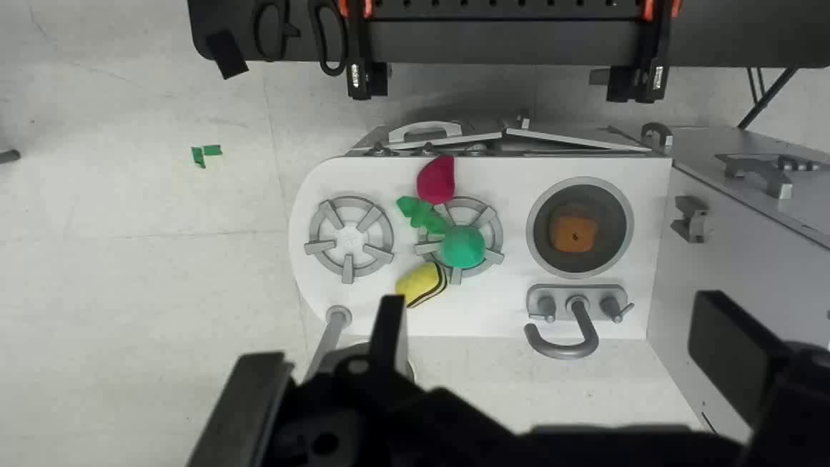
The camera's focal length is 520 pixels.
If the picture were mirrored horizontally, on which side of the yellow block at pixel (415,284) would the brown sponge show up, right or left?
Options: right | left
left
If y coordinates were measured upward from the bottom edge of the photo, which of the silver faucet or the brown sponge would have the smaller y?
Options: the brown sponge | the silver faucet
the silver faucet
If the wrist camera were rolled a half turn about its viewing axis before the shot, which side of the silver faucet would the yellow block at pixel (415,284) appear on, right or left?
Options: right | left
right
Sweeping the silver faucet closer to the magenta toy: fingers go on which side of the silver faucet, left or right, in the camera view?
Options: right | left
right
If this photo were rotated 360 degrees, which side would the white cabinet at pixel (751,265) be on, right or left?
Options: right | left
right
